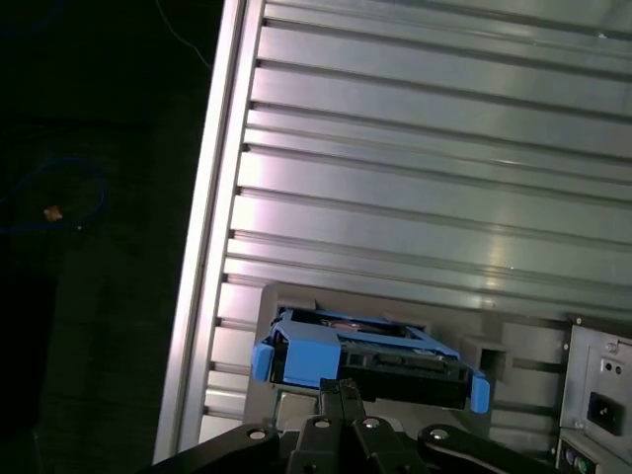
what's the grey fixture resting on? it's resting on a slatted silver metal surface.
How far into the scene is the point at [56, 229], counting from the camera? 115.0 centimetres
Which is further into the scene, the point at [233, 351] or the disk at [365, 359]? the point at [233, 351]
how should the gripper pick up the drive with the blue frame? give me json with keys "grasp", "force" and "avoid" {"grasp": "by the sides of the blue frame", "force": "gentle", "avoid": "knocking it or touching exposed electronics"}
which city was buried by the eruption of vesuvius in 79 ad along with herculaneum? pompeii
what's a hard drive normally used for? storing computer data
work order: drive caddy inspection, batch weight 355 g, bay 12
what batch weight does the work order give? the work order gives a batch weight of 355 g.
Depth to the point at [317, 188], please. 35.5 centimetres
